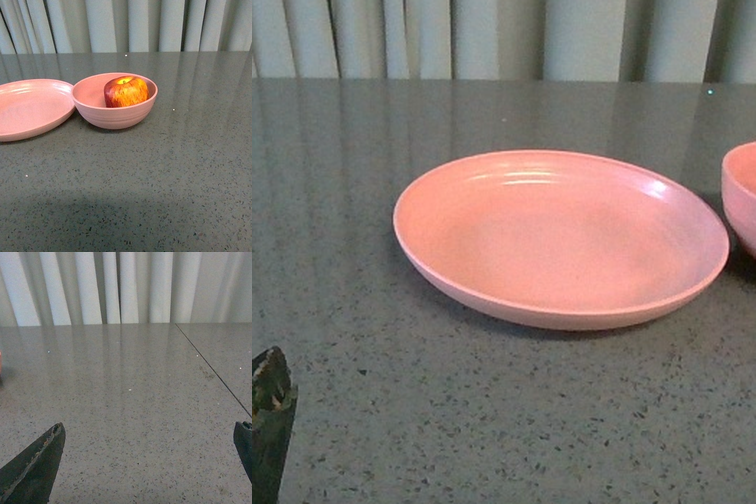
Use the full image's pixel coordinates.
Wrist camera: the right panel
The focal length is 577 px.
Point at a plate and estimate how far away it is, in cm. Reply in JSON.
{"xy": [559, 240], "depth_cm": 36.5}
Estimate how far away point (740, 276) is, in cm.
34.5
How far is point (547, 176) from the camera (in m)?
0.42
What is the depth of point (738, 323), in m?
0.31
